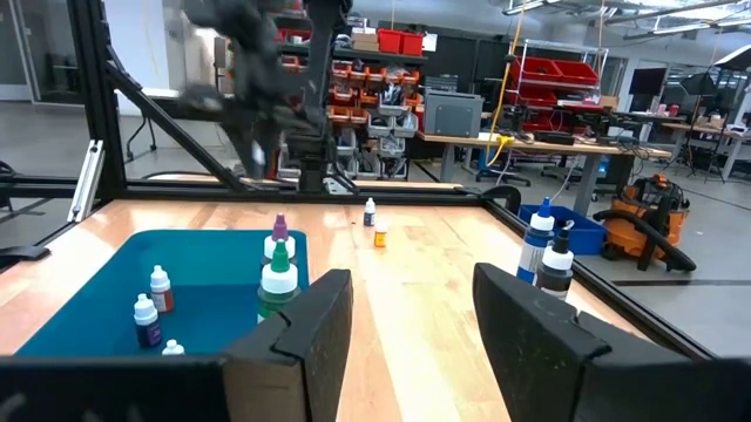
| fingertips to the bottle @ (147,320) along approach axis | 7.1 in |
| fingertip advance needed to reach the green cap @ (279,259) | 6.6 in |
| EE vertical move in image to aim at the bottle @ (147,320) | Down |
| gap fingertips the black cap @ (561,239) | 12.9 in |
